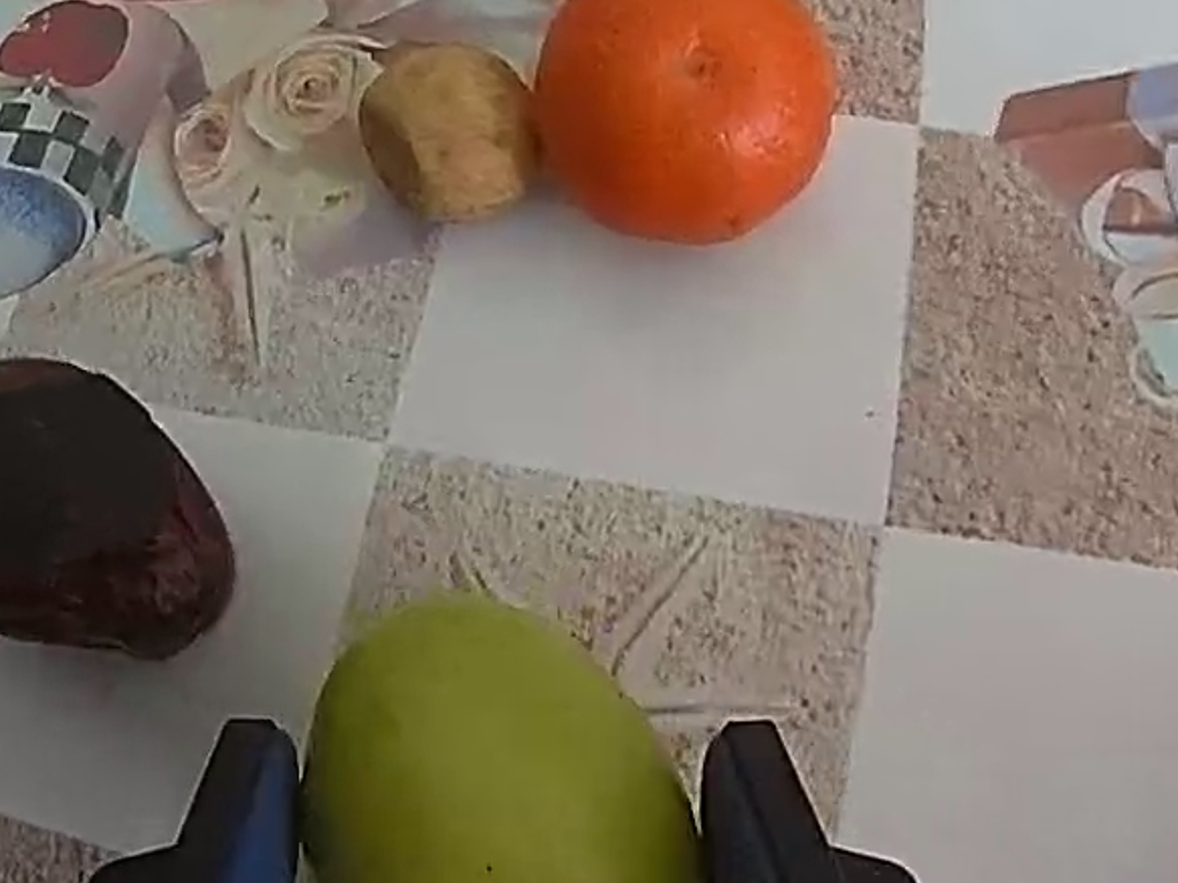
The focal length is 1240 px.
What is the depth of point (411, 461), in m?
0.162
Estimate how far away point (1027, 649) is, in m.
0.140
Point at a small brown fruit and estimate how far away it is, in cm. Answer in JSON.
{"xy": [449, 132], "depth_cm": 15.7}
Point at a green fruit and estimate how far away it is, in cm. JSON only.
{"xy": [496, 849], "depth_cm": 10.7}
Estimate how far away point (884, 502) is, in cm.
15.0
